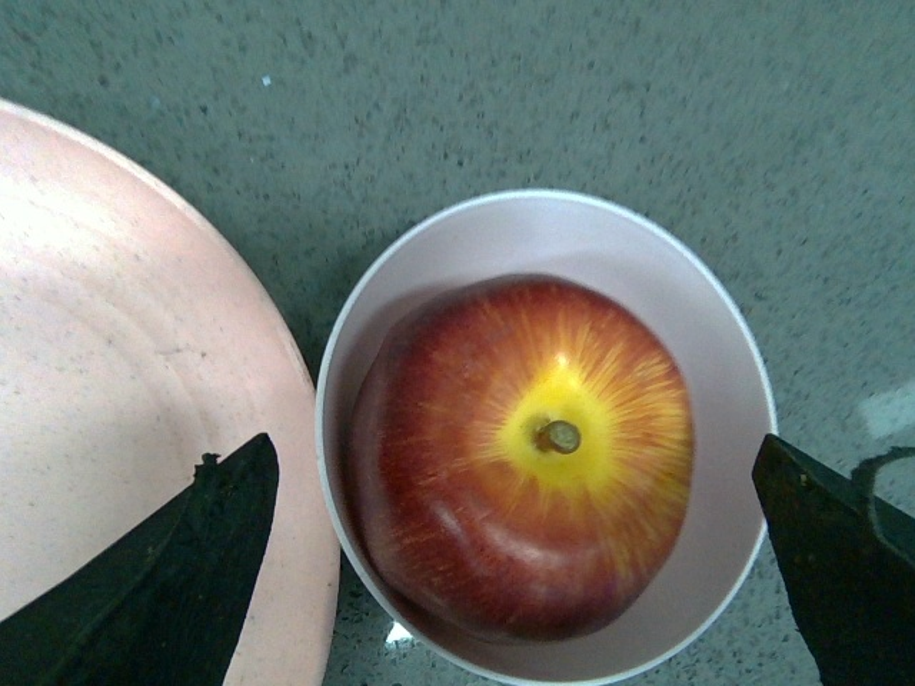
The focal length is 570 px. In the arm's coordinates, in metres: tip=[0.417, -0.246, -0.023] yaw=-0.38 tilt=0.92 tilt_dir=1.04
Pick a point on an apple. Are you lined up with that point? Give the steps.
Apple: pixel (519, 468)
Going straight down, the gripper lands at: (507, 458)
Gap right in the picture ≈ 0.002 m
Gap up in the picture ≈ -0.001 m
Picture right, in the arm's axes = (cos(yaw), sin(yaw)) = (cos(-0.38), sin(-0.38)) = (0.929, -0.371)
Picture up, in the arm's axes = (-sin(yaw), cos(yaw)) = (0.371, 0.929)
Move = gap right · picture right + gap up · picture up = 0.002 · (0.929, -0.371) + (-0.001) · (0.371, 0.929) = (0.001, -0.002) m
Target = tip + move = (0.417, -0.246) + (0.001, -0.002) = (0.418, -0.248) m
Distance to move = √(0.001² + (-0.002)²) = 0.002 m
Lined up (within 0.02 m)? 0.002 < 0.02, so yes
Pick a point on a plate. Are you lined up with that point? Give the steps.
Plate: pixel (150, 356)
Going straight down, the gripper lands at: (507, 458)
Gap right in the picture ≈ -0.082 m
Gap up in the picture ≈ 0.033 m
Picture right, in the arm's axes = (cos(yaw), sin(yaw)) = (cos(-0.38), sin(-0.38)) = (0.929, -0.371)
Picture up, in the arm's axes = (-sin(yaw), cos(yaw)) = (0.371, 0.929)
Move = gap right · picture right + gap up · picture up = -0.082 · (0.929, -0.371) + 0.033 · (0.371, 0.929) = (-0.064, 0.061) m
Target = tip + move = (0.417, -0.246) + (-0.064, 0.061) = (0.353, -0.185) m
Distance to move = √((-0.064)² + 0.061²) = 0.088 m
Lined up (within 0.02 m)? 0.088 ≥ 0.02, so no
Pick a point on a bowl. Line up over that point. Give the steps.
Bowl: pixel (582, 239)
Going straight down, the gripper lands at: (507, 458)
Gap right in the picture ≈ 0.025 m
Gap up in the picture ≈ 0.061 m
Picture right, in the arm's axes = (cos(yaw), sin(yaw)) = (cos(-0.38), sin(-0.38)) = (0.929, -0.371)
Picture up, in the arm's axes = (-sin(yaw), cos(yaw)) = (0.371, 0.929)
Move = gap right · picture right + gap up · picture up = 0.025 · (0.929, -0.371) + 0.061 · (0.371, 0.929) = (0.046, 0.047) m
Target = tip + move = (0.417, -0.246) + (0.046, 0.047) = (0.463, -0.199) m
Distance to move = √(0.046² + 0.047²) = 0.066 m
Already lined up (within 0.02 m)? 0.066 ≥ 0.02, so no
